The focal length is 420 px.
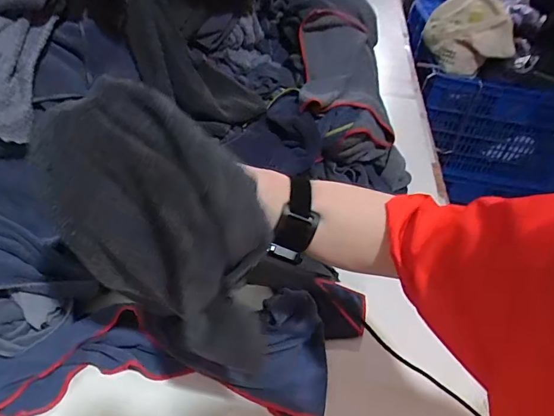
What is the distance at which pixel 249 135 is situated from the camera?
0.721 m

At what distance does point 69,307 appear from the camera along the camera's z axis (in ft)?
1.687

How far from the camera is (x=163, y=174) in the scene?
0.318 m

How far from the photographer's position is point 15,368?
48.3 centimetres

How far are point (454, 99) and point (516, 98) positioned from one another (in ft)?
0.553

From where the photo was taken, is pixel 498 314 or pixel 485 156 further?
pixel 485 156

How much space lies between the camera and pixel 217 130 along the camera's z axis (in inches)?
27.23

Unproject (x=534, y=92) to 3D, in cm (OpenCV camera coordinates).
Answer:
(75.8, -34.3, 129.2)

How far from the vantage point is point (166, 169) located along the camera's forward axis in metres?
0.317

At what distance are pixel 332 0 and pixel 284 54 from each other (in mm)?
139

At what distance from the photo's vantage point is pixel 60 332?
0.506 meters

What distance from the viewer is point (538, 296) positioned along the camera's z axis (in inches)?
9.80

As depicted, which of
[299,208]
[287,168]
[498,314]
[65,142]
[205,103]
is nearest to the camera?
[498,314]

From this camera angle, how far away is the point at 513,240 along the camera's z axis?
267 mm

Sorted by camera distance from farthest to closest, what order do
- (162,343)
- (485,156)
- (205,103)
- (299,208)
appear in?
1. (485,156)
2. (205,103)
3. (162,343)
4. (299,208)

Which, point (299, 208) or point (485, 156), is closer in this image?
point (299, 208)

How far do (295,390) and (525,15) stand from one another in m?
1.248

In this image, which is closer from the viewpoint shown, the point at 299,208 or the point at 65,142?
the point at 65,142

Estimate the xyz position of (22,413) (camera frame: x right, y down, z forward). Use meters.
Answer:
(-0.286, 0.231, 0.456)

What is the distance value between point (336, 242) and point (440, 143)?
119.1 cm

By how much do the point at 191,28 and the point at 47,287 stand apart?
0.456m

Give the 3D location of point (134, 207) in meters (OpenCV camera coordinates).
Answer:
(-0.118, -0.001, 0.343)

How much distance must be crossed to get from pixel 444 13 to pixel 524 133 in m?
0.464
